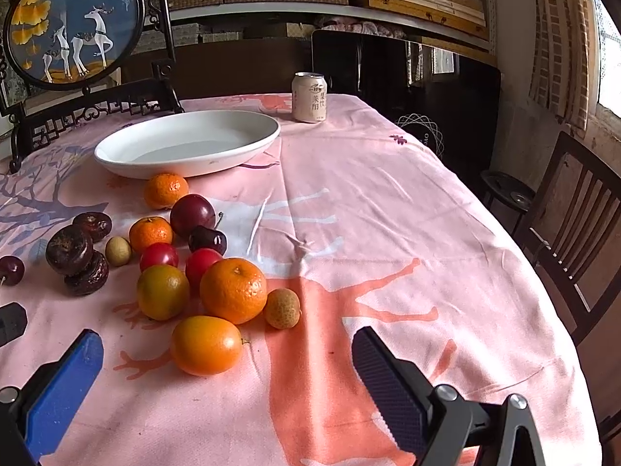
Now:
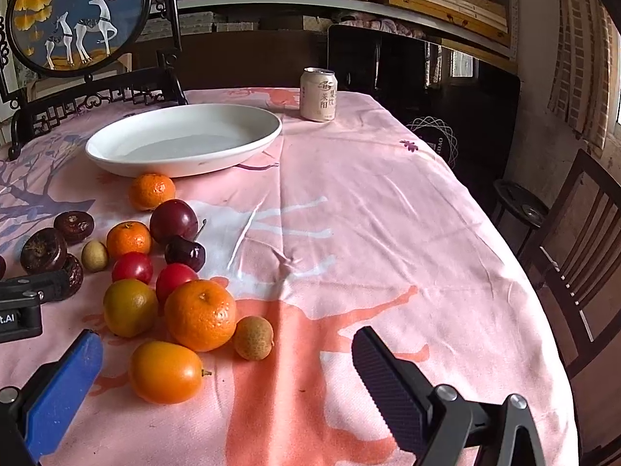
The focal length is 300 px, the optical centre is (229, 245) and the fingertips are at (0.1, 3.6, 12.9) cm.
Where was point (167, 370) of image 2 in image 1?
[209, 342]
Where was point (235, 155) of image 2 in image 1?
[240, 154]
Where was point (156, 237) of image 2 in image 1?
[177, 231]
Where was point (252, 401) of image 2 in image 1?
[288, 365]
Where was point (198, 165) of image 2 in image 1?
[208, 164]
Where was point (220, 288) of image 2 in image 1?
[250, 264]
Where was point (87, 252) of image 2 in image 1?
[111, 248]
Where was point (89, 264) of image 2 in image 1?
[113, 258]
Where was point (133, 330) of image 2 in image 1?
[169, 312]
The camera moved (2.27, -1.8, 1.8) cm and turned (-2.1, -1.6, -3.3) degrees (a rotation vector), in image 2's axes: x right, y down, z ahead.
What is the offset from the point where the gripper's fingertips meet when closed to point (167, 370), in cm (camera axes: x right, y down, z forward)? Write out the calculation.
In image 1: (209, 342)
Lens distortion: too large to triangulate
Estimated depth ≈ 13.6 cm
Right of the camera ≈ -3.1 cm
Down from the camera ≈ 6.1 cm
From the fingertips = (right, down, depth) - fingertips = (-3.1, 6.1, 13.6) - (0.1, 3.6, 12.9) = (-3.2, 2.5, 0.7) cm
Would the fingertips close on that exact spot? no
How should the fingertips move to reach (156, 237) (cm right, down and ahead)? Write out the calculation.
In image 1: (177, 231)
Lens distortion: small
With the camera's turn undone = (177, 231) rotated by (2.1, 1.6, 3.3) degrees = (187, 217)
Shift in x = 187 - 156 = 31 px
Pixels from centre = 187 - 229 = -42 px
Depth = (focal length * move right - pixels from centre * move ahead) / shift = (300 * 2.27 - (-42) * 1.8) / 31 = (681 - (-75.6)) / 31 = 756.6 / 31 = 24.4 cm
Right of the camera = (x - centre x) * depth / focal length = (156 - 229) * 24.4 / 300 = -5.9 cm
Down from the camera = (y - centre y) * depth / focal length = (237 - 245) * 24.4 / 300 = -0.7 cm
From the fingertips = (right, down, depth) - fingertips = (-5.9, -0.7, 24.4) - (0.1, 3.6, 12.9) = (-6.0, -4.3, 11.5) cm
Would the fingertips close on that exact spot? no
